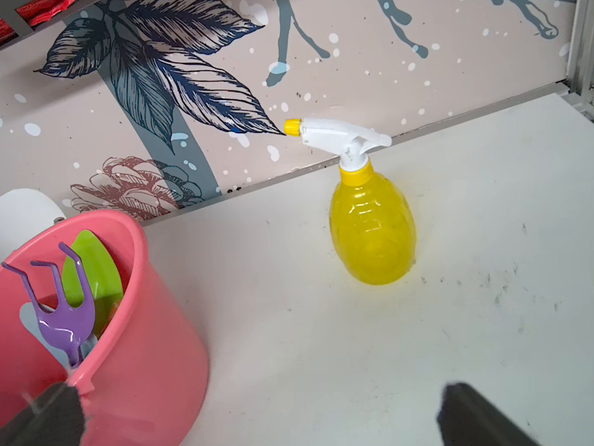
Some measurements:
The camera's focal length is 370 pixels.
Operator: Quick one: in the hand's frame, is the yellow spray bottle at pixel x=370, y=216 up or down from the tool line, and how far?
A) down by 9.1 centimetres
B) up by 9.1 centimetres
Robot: A) down by 9.1 centimetres
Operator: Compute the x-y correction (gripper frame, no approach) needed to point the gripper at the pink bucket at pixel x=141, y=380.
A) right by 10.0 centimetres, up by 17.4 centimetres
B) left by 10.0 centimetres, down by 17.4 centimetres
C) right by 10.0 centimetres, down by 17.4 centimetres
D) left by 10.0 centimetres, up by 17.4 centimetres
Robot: B) left by 10.0 centimetres, down by 17.4 centimetres
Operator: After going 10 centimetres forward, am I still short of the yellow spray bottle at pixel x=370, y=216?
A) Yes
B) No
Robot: A) Yes
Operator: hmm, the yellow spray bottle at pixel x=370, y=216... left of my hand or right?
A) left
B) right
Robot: B) right
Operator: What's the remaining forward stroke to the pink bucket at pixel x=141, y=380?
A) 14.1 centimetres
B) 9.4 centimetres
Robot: A) 14.1 centimetres
